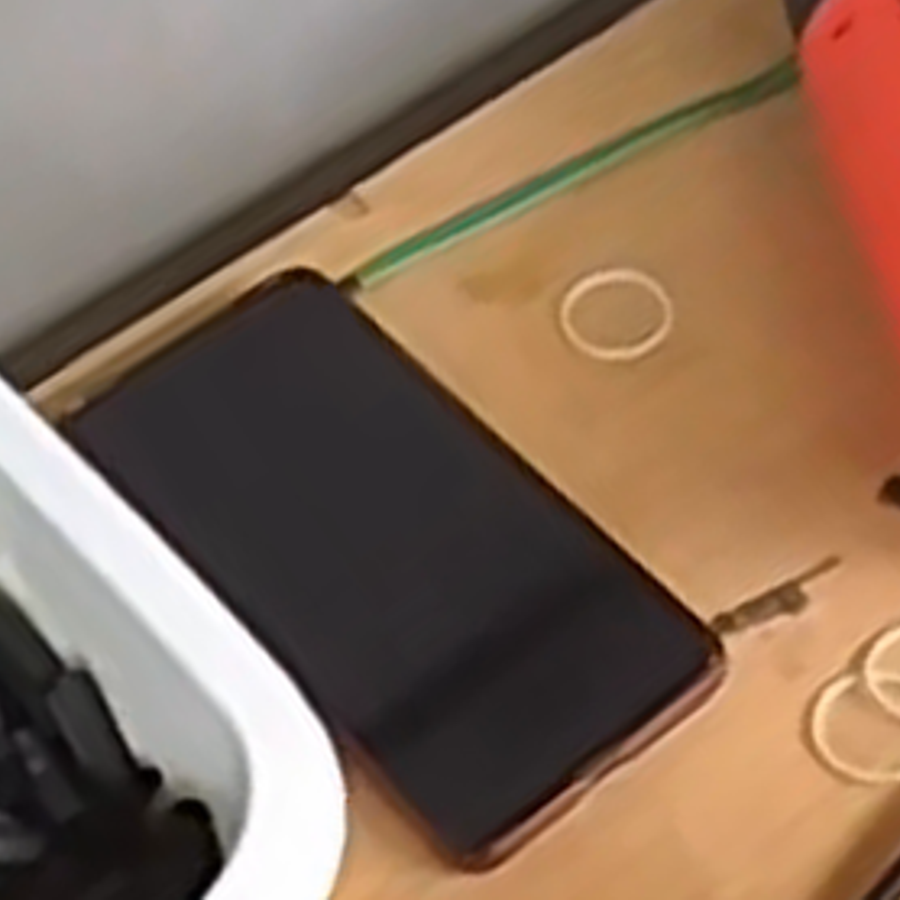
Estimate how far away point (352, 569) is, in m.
0.539
